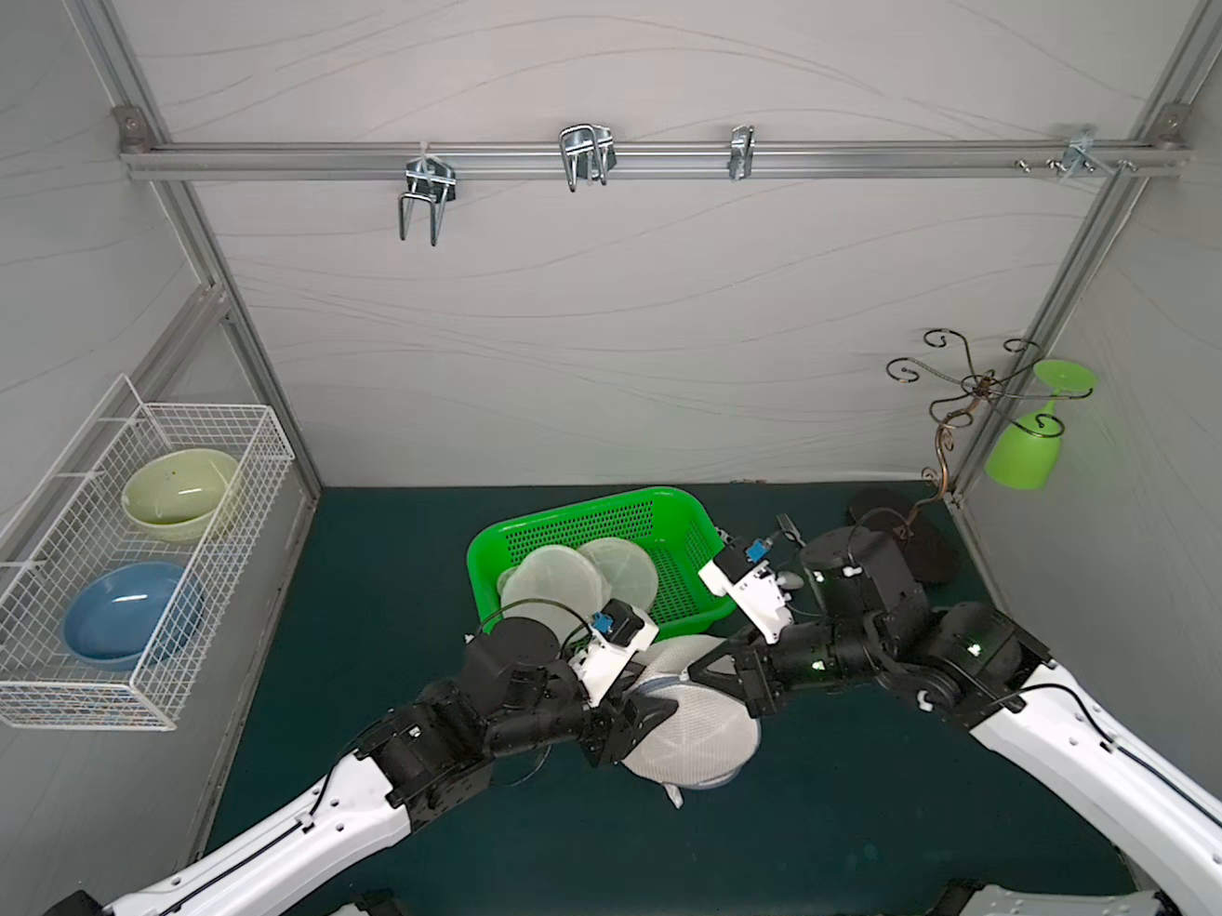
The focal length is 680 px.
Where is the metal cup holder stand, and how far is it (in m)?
(987, 385), 0.918 m
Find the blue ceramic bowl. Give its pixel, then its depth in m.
(109, 620), 0.656 m
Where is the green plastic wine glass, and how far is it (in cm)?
(1027, 455), 96.6 cm
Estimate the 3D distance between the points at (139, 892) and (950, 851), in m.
0.833
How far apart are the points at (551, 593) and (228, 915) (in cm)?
65.4
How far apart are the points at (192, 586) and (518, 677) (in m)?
0.338
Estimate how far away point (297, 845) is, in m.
0.456
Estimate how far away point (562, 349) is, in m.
1.090
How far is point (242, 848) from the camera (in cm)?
45.1
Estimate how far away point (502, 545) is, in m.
1.053
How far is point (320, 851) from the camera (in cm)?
46.0
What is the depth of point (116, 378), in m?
0.734
